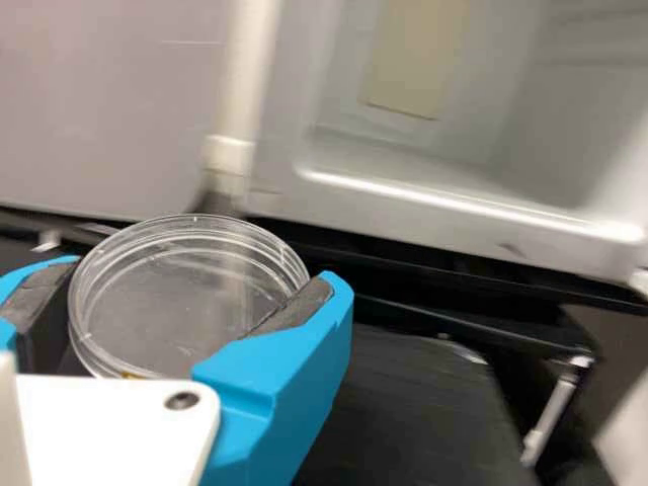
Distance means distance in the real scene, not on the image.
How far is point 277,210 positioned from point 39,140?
17.0 centimetres

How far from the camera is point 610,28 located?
423 millimetres

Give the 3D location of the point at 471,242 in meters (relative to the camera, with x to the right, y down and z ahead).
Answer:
(0.106, 0.000, 0.327)

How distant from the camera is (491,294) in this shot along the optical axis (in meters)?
0.339

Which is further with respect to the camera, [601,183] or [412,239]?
[601,183]

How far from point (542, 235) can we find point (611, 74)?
0.192m

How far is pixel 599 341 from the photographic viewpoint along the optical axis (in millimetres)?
442

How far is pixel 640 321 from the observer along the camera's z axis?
0.397 meters

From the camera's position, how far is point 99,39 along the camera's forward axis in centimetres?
28.9

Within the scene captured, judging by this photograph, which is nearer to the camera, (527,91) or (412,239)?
(412,239)

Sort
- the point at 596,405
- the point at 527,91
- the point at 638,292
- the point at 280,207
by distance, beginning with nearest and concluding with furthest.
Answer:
the point at 280,207, the point at 638,292, the point at 596,405, the point at 527,91

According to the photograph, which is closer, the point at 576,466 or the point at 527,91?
the point at 576,466

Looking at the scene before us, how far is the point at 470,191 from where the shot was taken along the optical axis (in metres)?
0.381

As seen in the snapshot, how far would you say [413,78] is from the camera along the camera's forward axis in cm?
55.0

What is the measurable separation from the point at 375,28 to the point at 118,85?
0.329 m

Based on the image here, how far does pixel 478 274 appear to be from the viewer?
328 millimetres

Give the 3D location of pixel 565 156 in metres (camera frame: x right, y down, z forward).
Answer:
(0.236, -0.084, 0.447)

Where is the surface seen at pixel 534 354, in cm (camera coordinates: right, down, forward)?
(14.8, 7.9, 32.3)

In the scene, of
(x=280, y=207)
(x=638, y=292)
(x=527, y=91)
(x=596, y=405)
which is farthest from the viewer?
(x=527, y=91)

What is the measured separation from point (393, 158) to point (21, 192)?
339mm

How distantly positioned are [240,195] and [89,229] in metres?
0.128

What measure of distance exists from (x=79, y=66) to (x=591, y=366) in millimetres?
397

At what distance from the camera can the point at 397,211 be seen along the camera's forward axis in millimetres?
312
